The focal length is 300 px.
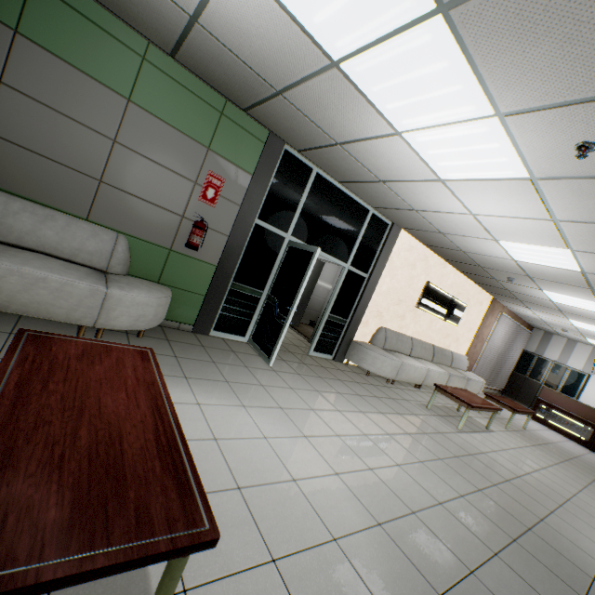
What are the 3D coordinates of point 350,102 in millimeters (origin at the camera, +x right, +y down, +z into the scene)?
(530, -1965, 3002)

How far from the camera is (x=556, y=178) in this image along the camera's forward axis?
2.86 meters

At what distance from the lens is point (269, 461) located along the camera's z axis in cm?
243

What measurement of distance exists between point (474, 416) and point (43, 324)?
8181 mm

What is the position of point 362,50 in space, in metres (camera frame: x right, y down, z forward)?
(0.51, -1.93, 2.33)

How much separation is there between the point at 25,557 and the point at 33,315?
9.16 ft

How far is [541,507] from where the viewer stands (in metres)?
3.69

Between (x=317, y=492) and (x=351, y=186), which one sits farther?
(x=351, y=186)

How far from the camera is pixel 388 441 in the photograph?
374cm

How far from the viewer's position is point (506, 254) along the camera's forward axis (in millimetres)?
5457

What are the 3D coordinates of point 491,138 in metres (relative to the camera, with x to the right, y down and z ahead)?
(1.75, -1.43, 2.68)

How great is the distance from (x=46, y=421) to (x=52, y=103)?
356cm

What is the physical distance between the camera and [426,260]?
7.48m

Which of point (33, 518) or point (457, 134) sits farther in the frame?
point (457, 134)

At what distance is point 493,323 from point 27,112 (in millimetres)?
12892

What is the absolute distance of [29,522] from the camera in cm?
88

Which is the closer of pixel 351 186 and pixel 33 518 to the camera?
pixel 33 518

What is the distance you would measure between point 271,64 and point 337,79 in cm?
72

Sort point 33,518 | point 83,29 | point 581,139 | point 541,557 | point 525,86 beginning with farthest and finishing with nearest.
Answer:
point 83,29, point 541,557, point 581,139, point 525,86, point 33,518

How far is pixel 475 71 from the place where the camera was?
2102 mm

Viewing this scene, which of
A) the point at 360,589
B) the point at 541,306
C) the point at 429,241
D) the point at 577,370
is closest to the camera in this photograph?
the point at 360,589

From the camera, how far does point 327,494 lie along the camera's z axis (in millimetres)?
2342

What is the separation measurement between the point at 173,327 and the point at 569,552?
17.3 ft
